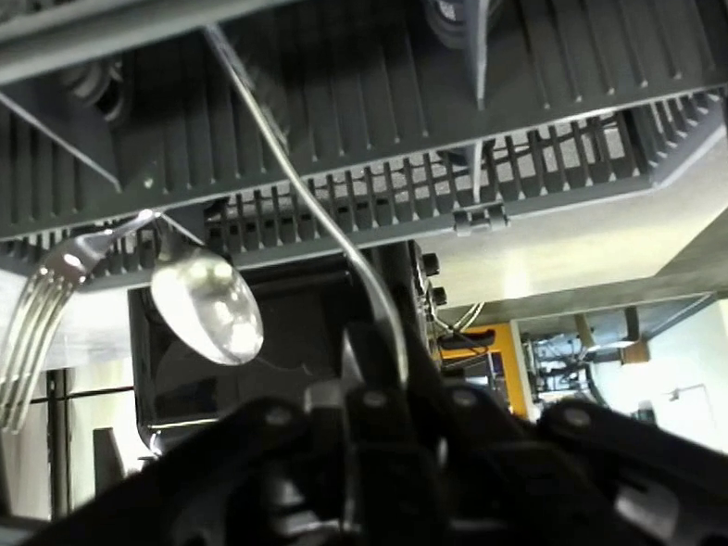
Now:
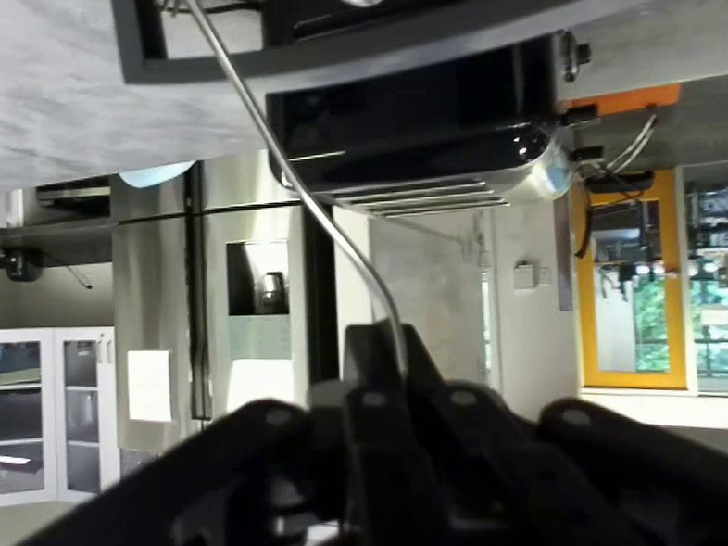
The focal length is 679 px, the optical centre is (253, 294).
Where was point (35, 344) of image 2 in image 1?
out of view
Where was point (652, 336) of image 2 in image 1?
hidden
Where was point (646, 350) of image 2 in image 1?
hidden
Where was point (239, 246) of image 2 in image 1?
[107, 431]
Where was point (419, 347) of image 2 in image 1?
on the gripper
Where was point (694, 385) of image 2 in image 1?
hidden
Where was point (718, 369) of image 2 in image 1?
hidden
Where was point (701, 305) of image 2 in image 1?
hidden
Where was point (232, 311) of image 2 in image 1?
hidden
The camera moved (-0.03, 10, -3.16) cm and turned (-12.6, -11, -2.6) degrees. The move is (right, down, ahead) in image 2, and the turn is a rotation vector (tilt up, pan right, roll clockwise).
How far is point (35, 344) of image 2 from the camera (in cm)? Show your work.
Match in image 1: out of view, so can't triangulate
Estimated depth ~ 337.0 cm
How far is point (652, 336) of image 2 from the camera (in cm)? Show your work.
Match in image 1: hidden, so can't triangulate
Estimated depth ~ 462.9 cm
